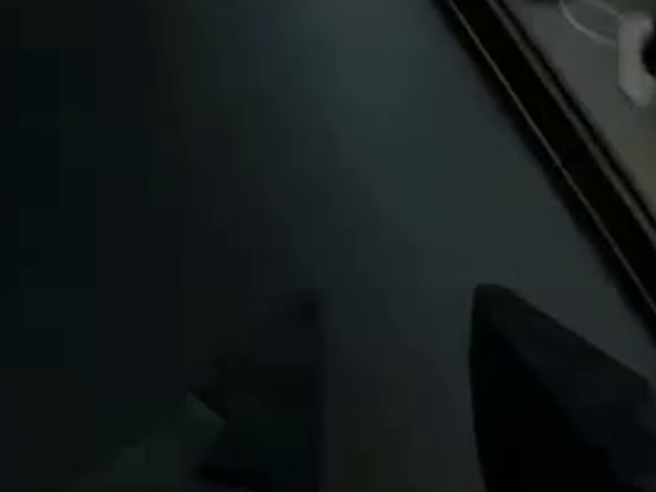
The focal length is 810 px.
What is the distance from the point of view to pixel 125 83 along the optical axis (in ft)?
1.075

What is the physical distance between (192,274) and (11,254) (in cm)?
6.4

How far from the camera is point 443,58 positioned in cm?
42.5

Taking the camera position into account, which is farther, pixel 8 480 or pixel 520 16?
pixel 520 16

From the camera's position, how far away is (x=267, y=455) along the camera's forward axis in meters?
0.063

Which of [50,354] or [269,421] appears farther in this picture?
[50,354]

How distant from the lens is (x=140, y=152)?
1.034 ft

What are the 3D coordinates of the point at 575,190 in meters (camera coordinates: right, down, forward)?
(0.127, -0.029, 0.417)

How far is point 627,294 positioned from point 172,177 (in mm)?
229

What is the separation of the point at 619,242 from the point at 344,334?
0.558 ft

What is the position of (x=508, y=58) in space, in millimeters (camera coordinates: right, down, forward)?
(98, -103, 435)

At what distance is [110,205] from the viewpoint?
298 millimetres

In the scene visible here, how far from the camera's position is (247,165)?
0.335 metres

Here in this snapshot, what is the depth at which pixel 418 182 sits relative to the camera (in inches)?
14.70

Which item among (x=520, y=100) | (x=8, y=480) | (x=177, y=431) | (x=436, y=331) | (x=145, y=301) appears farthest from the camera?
(x=520, y=100)

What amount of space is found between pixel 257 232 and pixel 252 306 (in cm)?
3.3

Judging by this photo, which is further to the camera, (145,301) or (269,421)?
(145,301)

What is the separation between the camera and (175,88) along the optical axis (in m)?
0.337

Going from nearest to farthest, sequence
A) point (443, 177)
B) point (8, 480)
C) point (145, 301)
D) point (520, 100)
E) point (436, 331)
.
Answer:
1. point (8, 480)
2. point (145, 301)
3. point (436, 331)
4. point (443, 177)
5. point (520, 100)

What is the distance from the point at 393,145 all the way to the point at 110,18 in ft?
0.461

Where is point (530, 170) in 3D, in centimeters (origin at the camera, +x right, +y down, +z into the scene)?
(10.3, -3.9, 41.1)

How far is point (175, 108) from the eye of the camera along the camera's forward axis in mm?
332
